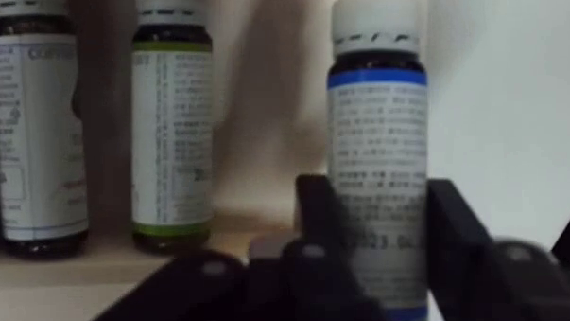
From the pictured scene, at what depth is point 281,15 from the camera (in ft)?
0.739

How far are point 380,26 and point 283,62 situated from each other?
0.200 ft

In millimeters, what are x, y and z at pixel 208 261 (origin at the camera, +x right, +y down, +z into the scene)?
(-13, 17, 120)

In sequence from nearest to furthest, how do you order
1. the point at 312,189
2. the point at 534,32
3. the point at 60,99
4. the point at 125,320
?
the point at 125,320
the point at 312,189
the point at 60,99
the point at 534,32

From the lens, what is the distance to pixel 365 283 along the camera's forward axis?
6.31 inches

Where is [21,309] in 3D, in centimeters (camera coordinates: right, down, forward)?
(-8.1, 4.5, 20.9)

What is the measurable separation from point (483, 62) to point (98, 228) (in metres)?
0.147

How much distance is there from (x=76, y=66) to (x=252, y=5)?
62mm

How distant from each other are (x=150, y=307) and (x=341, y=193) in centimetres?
7.1

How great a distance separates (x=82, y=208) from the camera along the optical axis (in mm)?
193

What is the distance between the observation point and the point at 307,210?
14.7 centimetres

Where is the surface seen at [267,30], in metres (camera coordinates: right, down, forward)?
(-0.006, -0.042, 0.225)

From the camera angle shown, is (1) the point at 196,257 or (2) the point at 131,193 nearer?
(1) the point at 196,257

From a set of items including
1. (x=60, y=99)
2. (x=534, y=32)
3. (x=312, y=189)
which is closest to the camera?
(x=312, y=189)

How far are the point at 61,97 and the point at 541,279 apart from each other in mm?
128

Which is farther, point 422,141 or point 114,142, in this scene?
point 114,142

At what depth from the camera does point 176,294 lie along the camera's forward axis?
0.366 feet

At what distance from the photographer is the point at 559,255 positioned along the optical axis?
273mm

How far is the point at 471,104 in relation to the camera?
25.4cm

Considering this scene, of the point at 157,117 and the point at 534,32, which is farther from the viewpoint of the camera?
the point at 534,32

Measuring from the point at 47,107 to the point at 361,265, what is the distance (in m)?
0.092

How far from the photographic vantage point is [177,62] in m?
0.190

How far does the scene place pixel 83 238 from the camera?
0.195 meters
